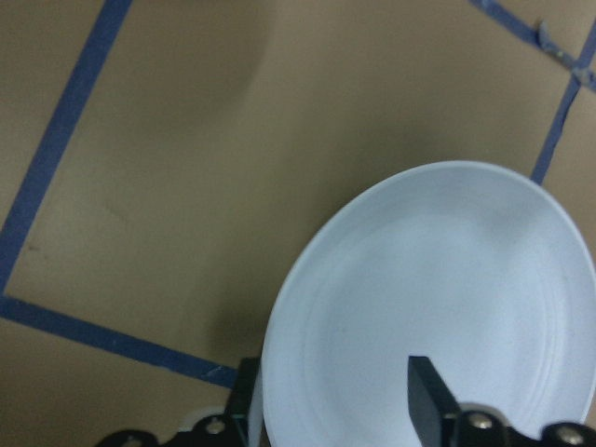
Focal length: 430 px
What's the depth to the spot at column 14, row 123?
~18.3 centimeters.
Tell which is farther away: the spot at column 279, row 340 or the spot at column 403, row 279.
The spot at column 403, row 279.
Depth to the spot at column 361, row 250, please.
~22.9 centimeters.
